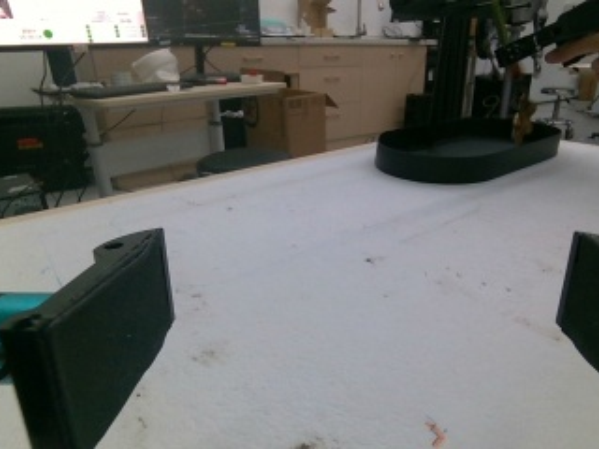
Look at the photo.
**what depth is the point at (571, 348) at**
I'd say 184 millimeters.

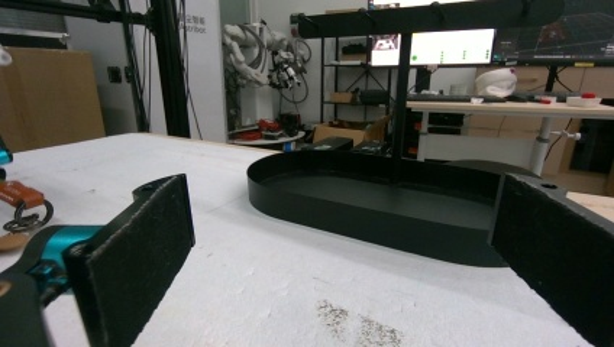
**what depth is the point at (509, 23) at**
I'd say 268 millimeters.

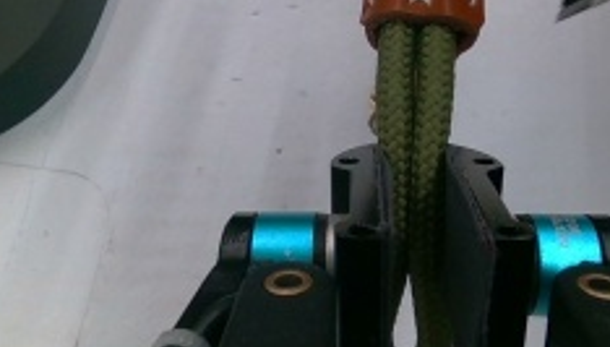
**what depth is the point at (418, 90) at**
I'd say 93 millimeters.

